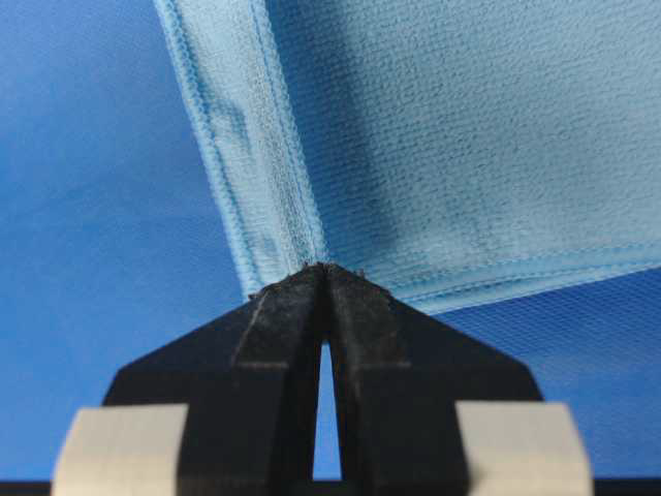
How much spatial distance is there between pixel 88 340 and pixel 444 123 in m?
0.13

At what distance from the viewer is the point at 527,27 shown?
0.578 ft

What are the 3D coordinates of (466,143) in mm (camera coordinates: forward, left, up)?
(181, -38, 31)

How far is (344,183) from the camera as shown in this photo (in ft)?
0.61

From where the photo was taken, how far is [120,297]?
21.0 cm

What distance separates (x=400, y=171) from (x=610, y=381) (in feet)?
0.25

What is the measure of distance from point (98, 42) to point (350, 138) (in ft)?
0.27

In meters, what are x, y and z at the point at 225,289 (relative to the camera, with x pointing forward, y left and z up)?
(0.198, 0.030, -0.009)

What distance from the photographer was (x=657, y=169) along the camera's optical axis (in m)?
0.17

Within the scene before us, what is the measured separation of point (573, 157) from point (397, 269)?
0.182 feet

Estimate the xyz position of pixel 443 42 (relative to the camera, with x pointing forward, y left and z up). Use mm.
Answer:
(180, -31, 58)

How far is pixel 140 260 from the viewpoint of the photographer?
8.09 inches

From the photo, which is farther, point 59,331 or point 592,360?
point 59,331

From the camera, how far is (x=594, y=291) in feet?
0.59

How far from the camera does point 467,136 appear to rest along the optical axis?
7.13 inches

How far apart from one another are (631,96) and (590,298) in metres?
0.05

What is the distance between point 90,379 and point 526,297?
0.457 feet

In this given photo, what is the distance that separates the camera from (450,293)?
0.18 m

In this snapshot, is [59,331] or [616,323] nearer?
[616,323]

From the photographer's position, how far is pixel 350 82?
0.605 feet
